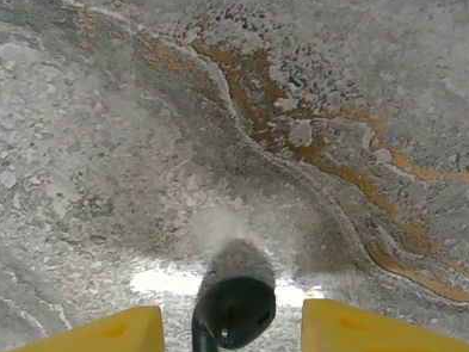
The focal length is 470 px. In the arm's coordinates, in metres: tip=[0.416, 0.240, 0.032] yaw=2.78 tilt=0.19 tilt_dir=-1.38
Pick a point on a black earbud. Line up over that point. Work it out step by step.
Black earbud: pixel (232, 308)
Where the gripper would land: (235, 304)
Error right in the picture ≈ -0.001 m
Error up in the picture ≈ -0.001 m
Picture right, in the arm's axes = (cos(yaw), sin(yaw)) = (cos(2.78), sin(2.78)) = (-0.935, 0.354)
Picture up, in the arm's axes = (-sin(yaw), cos(yaw)) = (-0.354, -0.935)
Move = error right × picture right + error up × picture up = -0.001 × (-0.935, 0.354) + (-0.001) × (-0.354, -0.935) = (0.001, 0.001) m
Goal = tip + move = (0.416, 0.240) + (0.001, 0.001) = (0.417, 0.241) m
Length of the move = √(0.001² + 0.001²) = 0.001 m
Lined up already (within 0.02 m)? 0.001 < 0.02, so yes
